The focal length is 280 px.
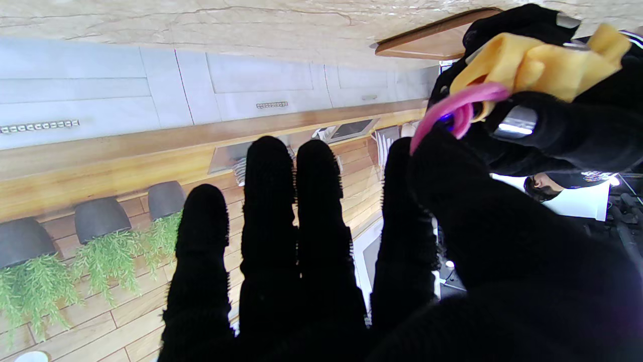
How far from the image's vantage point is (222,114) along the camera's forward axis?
48.9cm

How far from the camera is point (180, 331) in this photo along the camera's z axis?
0.284 feet

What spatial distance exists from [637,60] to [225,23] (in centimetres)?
36.4

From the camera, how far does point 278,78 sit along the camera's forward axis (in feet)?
1.889

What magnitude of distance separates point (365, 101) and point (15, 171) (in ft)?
2.414

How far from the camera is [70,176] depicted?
344 millimetres

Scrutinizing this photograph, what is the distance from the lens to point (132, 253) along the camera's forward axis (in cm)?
38.6

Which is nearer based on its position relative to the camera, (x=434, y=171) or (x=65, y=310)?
(x=434, y=171)

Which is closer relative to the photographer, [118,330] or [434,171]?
[434,171]

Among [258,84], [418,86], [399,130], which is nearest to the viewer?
[258,84]

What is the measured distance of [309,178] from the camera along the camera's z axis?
10.6cm

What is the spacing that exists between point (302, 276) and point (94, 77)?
0.423 meters

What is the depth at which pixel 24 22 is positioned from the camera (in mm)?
259

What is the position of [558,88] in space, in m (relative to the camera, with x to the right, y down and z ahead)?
(0.111, -0.043, 0.127)

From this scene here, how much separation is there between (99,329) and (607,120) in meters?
0.529

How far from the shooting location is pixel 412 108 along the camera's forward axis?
1.004 m

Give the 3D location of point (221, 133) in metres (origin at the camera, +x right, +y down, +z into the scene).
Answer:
(-0.176, -0.082, 0.485)
